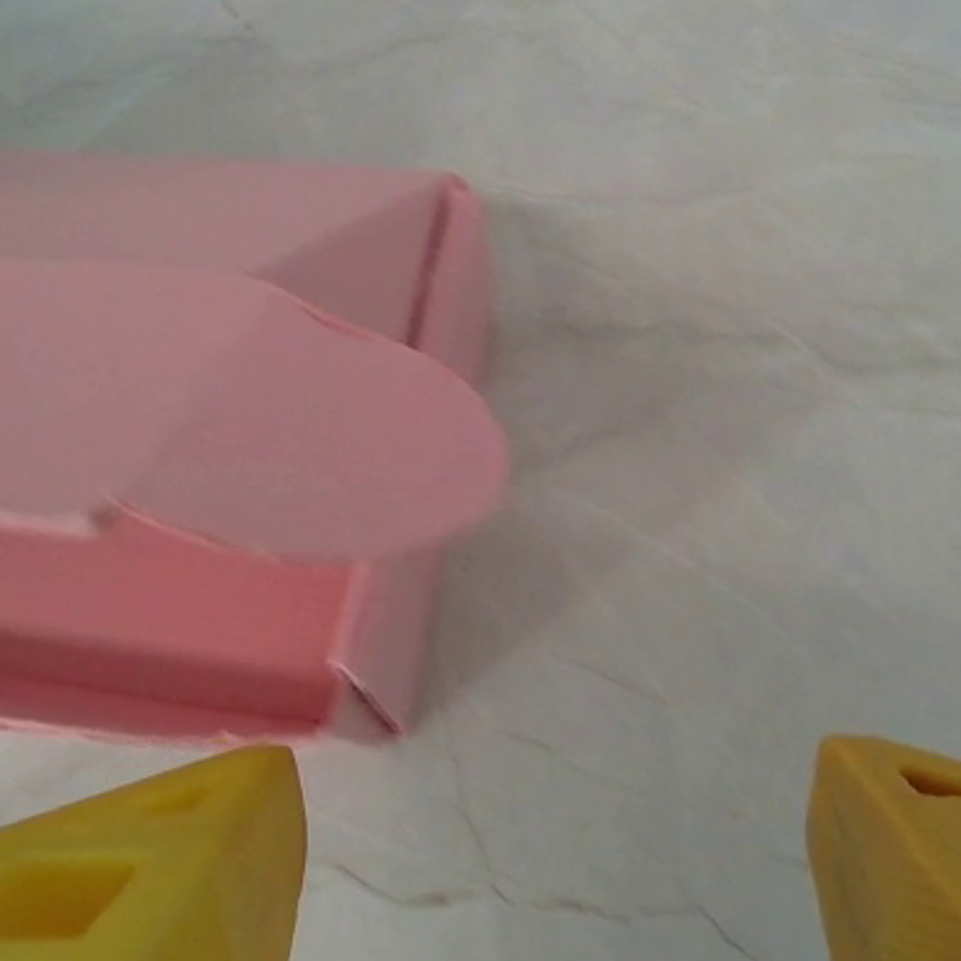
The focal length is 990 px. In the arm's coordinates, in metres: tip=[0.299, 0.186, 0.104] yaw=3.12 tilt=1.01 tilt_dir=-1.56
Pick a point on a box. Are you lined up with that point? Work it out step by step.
Box: pixel (123, 441)
Spot straight below the gripper: (578, 900)
Gap right in the picture: about -0.040 m
Gap up in the picture: about 0.029 m
Picture right, in the arm's axes = (cos(yaw), sin(yaw)) = (cos(3.12), sin(3.12)) = (-1.000, 0.022)
Picture up, in the arm's axes = (-sin(yaw), cos(yaw)) = (-0.022, -1.000)
Move = gap right * picture right + gap up * picture up = -0.040 * (-1.000, 0.022) + 0.029 * (-0.022, -1.000) = (0.039, -0.030) m
Target = tip + move = (0.299, 0.186) + (0.039, -0.030) = (0.338, 0.156) m
Length of the move = sqrt(0.039^2 + (-0.030)^2) = 0.049 m
Lined up (within 0.02 m)? 0.049 >= 0.02, so no
